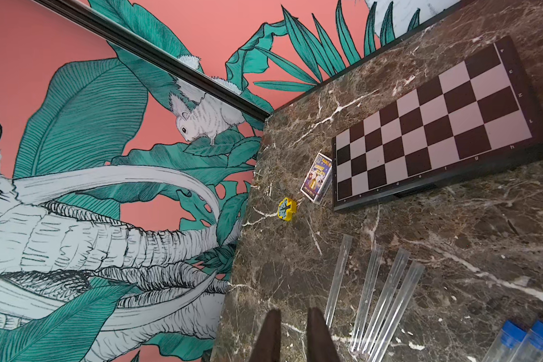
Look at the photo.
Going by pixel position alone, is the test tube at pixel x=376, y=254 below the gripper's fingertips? no
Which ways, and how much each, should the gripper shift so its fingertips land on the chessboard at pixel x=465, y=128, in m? 0.208 right, 0.006 up and 0.227 forward
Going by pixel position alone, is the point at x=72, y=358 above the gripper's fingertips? no
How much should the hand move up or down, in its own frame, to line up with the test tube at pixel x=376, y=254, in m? 0.172 down
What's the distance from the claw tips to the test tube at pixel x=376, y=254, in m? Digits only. 0.303
